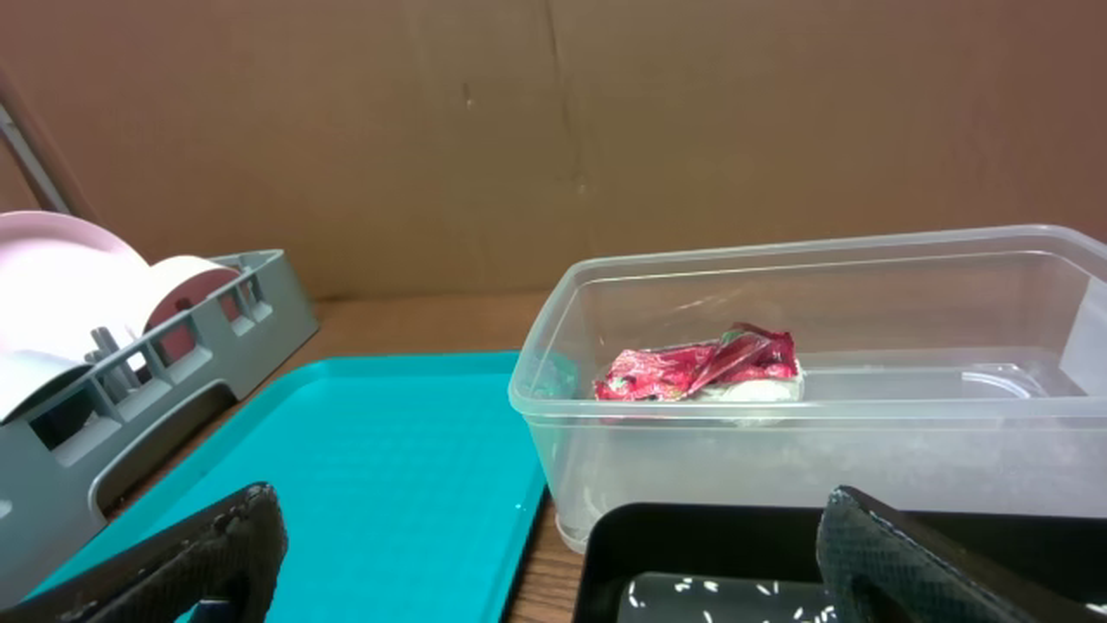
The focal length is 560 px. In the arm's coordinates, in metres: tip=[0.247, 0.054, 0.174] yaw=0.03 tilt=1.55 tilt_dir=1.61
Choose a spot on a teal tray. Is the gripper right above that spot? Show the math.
Teal tray: at (383, 438)
Spot straight below the gripper: below the image
Gap right in the image ≈ -0.170 m
Gap up in the image ≈ 0.286 m
Image right, in the arm's axes = (cos(yaw), sin(yaw)) = (cos(0.03), sin(0.03)) = (1.000, 0.030)
Image up, in the arm's axes = (-sin(yaw), cos(yaw)) = (-0.030, 1.000)
Move = gap right · image right + gap up · image up = -0.170 · (1.000, 0.030) + 0.286 · (-0.030, 1.000) = (-0.179, 0.281) m
Target = tip + move = (0.247, 0.054) + (-0.179, 0.281) = (0.068, 0.335) m
Length of the move = √((-0.179)² + 0.281²) = 0.333 m
Lined up (within 0.02 m)? 0.333 ≥ 0.02, so no
